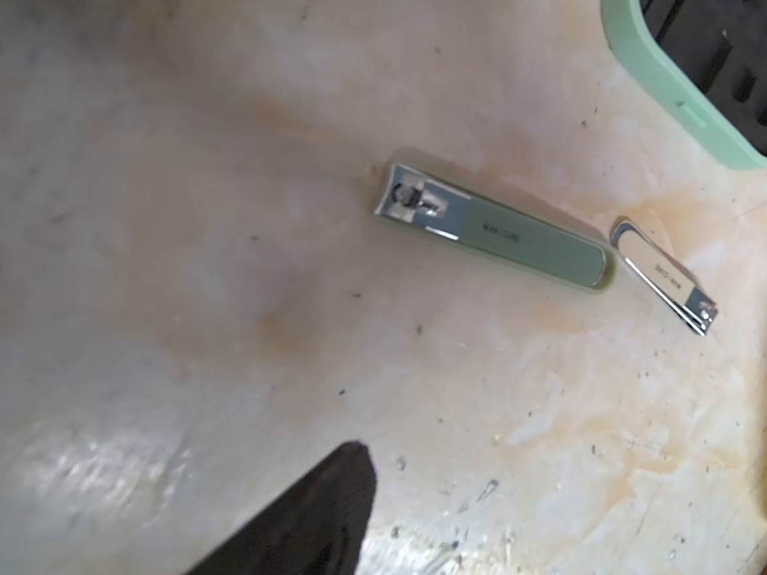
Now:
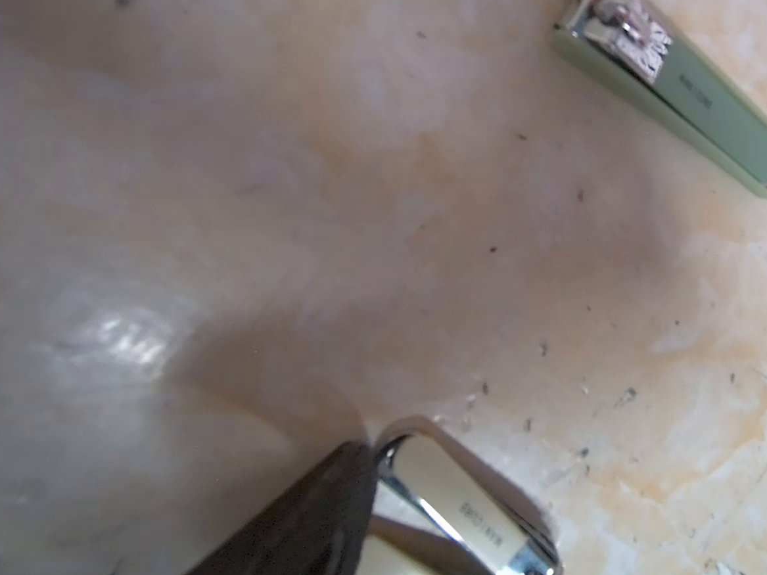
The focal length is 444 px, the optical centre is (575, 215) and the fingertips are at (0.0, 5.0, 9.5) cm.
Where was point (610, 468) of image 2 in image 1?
[483, 554]
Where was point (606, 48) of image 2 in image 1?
[410, 223]
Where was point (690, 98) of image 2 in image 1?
[498, 239]
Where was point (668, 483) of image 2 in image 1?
[544, 554]
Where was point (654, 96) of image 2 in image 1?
[464, 245]
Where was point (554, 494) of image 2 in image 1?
out of view
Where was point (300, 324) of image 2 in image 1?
[169, 492]
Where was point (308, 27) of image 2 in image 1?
[154, 255]
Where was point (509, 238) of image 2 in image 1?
[356, 379]
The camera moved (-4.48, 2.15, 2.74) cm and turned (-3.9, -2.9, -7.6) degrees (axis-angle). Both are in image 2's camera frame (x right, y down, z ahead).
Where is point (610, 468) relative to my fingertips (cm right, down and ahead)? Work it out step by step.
Match in image 1: (483, 554)
Lens distortion: small
With the camera's turn undone = (483, 554) rotated by (3.9, 2.9, 7.6) degrees = (470, 493)
Disparity in x = 470 - 610 = -140 px
Pixels from centre = 470 - 575 = -105 px
Depth = (focal length * move right - pixels from centre * move ahead) / disparity = (444 * (-4.48) - (-105) * 2.74) / (-140) = (-1989.12 - (-287.7)) / (-140) = -1701.42 / (-140) = 12.2 cm
Right of the camera ≈ 1.0 cm
Down from the camera ≈ 6.6 cm
From the fingertips = (right, down, depth) - fingertips = (1.0, 6.6, 12.2) - (0.0, 5.0, 9.5) = (1.0, 1.6, 2.7) cm
Would closing now pinch that exact spot? no
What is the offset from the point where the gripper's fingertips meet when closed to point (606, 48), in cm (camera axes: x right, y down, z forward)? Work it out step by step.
Match in image 1: (410, 223)
Lens distortion: small
With the camera's turn undone = (410, 223) rotated by (3.9, 2.9, 7.6) degrees = (437, 173)
Disparity in x = 437 - 606 = -169 px
Pixels from centre = 437 - 575 = -138 px
Depth = (focal length * move right - pixels from centre * move ahead) / disparity = (444 * (-4.48) - (-138) * 2.74) / (-169) = (-1989.12 - (-378.12)) / (-169) = -1611 / (-169) = 9.5 cm
Right of the camera ≈ 0.7 cm
Down from the camera ≈ -3.4 cm
From the fingertips = (right, down, depth) - fingertips = (0.7, -3.4, 9.5) - (0.0, 5.0, 9.5) = (0.7, -8.4, 0.0) cm
Would closing now pinch that exact spot? no
